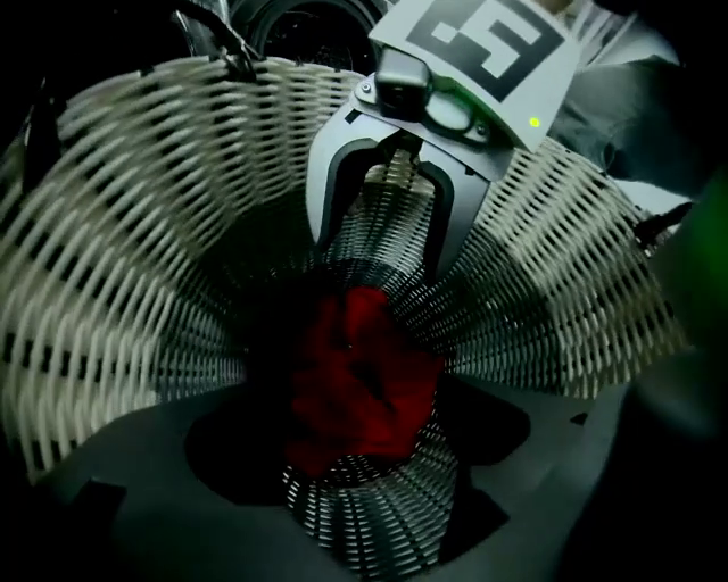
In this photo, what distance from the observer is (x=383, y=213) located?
0.26 meters

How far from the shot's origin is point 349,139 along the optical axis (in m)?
0.10

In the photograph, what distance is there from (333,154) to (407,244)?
8.22 inches

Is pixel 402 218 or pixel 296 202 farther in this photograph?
pixel 402 218

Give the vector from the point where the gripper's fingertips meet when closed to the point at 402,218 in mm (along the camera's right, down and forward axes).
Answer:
(55, -175, 155)

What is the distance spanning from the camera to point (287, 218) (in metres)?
0.19

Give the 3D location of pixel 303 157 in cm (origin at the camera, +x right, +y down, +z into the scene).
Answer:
(-6.5, -14.6, 15.1)

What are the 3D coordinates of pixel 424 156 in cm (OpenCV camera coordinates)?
(4.6, -10.3, 10.5)

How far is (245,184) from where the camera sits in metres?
0.12

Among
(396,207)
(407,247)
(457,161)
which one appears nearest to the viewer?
(457,161)

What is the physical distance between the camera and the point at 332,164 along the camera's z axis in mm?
115

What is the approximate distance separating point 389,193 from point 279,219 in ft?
0.53

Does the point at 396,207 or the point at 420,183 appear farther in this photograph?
the point at 396,207

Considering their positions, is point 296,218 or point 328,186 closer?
point 328,186

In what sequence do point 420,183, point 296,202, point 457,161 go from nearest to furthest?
point 457,161 → point 296,202 → point 420,183

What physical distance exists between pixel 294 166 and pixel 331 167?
6.9cm

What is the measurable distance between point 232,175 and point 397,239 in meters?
0.26

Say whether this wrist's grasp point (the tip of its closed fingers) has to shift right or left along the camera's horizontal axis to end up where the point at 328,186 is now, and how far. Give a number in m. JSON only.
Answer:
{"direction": "left", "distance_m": 0.037}

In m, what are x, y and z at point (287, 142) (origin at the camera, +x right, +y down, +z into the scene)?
(-0.074, -0.146, 0.126)

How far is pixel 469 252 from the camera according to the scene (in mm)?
221

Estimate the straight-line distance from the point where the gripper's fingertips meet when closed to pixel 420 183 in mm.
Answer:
244

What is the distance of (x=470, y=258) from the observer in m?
0.22

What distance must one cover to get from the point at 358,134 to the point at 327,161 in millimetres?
33

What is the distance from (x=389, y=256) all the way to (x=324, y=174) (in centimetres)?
22.3

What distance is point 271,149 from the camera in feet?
0.39

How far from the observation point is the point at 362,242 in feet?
1.00
